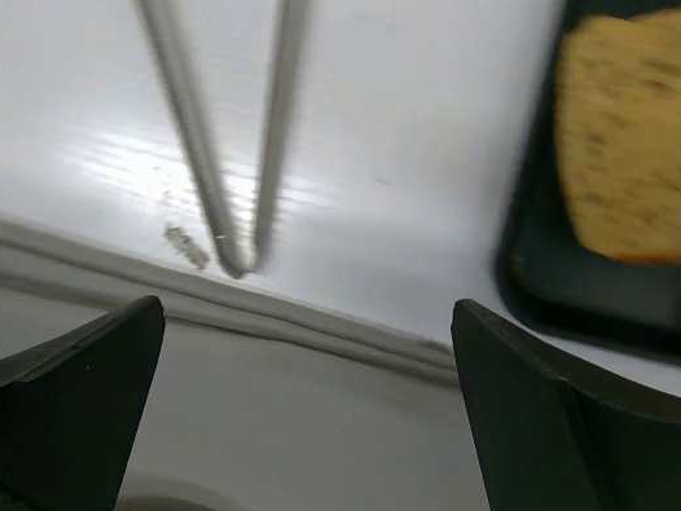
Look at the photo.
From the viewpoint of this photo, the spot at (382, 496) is 281 mm away.
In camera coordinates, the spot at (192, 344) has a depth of 274 mm.
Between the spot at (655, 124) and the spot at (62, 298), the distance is 310 mm.
